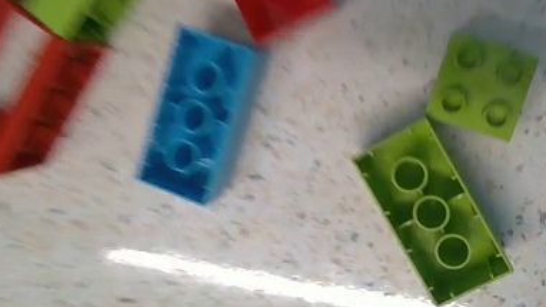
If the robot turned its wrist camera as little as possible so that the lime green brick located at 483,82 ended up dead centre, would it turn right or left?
Right.

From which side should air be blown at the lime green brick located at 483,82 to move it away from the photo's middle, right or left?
Left.

